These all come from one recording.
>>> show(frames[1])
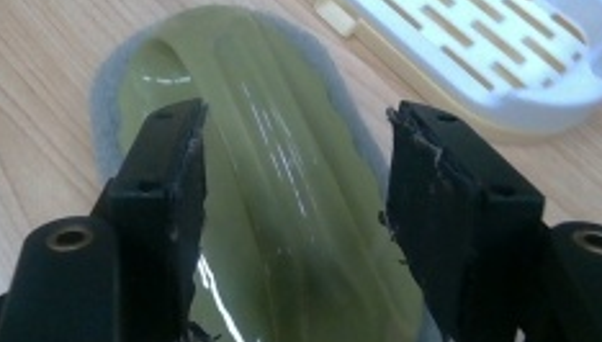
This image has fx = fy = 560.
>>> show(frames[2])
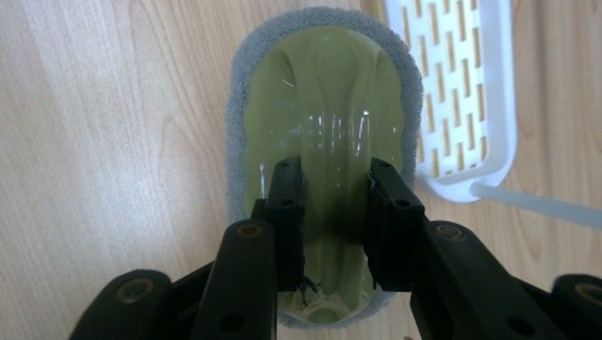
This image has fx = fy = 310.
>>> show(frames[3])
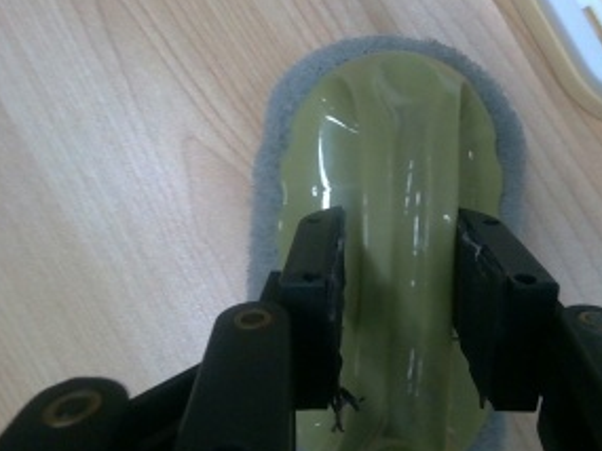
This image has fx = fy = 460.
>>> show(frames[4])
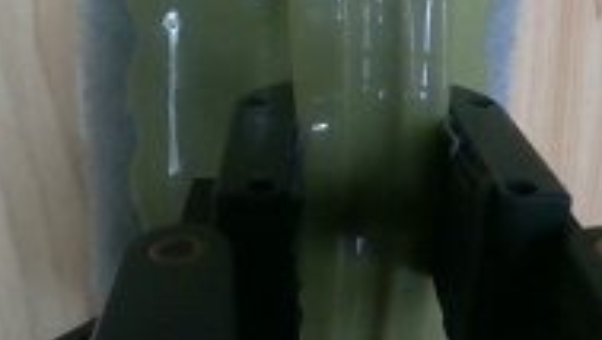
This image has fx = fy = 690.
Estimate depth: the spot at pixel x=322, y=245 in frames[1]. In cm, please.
15.6 cm

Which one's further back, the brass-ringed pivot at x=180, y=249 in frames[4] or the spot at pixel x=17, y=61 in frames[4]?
the spot at pixel x=17, y=61 in frames[4]

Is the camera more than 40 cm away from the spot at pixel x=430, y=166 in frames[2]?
nope

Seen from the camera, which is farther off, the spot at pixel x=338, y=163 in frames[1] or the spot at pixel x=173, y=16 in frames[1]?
the spot at pixel x=173, y=16 in frames[1]

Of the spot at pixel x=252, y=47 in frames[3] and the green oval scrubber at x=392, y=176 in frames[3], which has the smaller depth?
the green oval scrubber at x=392, y=176 in frames[3]

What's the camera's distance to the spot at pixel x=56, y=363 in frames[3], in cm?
15.7 cm

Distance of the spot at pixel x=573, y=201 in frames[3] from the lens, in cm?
14.7 cm

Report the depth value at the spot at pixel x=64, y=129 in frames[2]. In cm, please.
14.6 cm

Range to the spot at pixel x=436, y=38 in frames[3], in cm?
15.1 cm

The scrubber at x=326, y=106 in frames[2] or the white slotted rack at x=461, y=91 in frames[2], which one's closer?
the scrubber

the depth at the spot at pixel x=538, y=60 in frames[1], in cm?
20.0 cm

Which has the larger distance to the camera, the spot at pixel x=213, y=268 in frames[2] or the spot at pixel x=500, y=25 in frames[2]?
the spot at pixel x=500, y=25 in frames[2]

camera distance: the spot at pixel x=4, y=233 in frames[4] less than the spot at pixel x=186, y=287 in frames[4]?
nope

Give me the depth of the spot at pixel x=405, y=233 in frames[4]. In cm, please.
9.5 cm

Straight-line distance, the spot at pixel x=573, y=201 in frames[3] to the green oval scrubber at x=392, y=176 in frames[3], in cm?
9.3 cm

